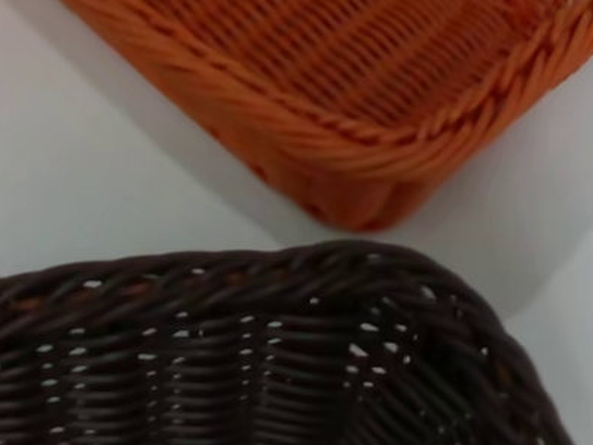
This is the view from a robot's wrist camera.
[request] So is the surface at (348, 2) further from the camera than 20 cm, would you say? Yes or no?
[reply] Yes
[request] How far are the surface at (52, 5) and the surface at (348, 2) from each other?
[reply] 12.2 cm
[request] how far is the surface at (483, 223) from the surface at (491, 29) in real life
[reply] 9.5 cm
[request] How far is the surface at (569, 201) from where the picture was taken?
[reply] 34.6 cm
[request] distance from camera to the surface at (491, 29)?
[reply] 38.2 cm
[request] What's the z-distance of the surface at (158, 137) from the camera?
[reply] 34.4 cm
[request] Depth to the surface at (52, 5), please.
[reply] 37.3 cm
